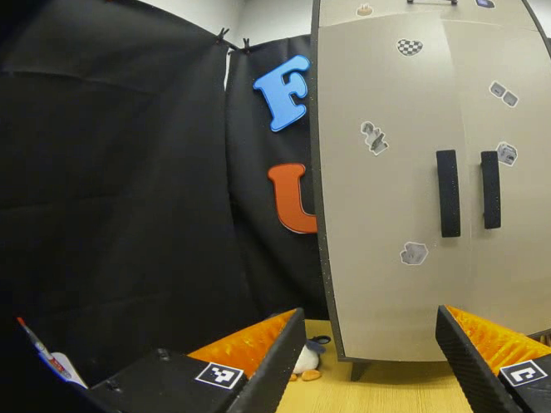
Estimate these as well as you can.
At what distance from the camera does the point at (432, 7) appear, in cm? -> 31.8cm
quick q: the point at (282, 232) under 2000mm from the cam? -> yes
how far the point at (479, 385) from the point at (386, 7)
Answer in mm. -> 624mm
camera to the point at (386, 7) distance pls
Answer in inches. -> 14.1in
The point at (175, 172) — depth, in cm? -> 87.7cm
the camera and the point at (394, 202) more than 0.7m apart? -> no
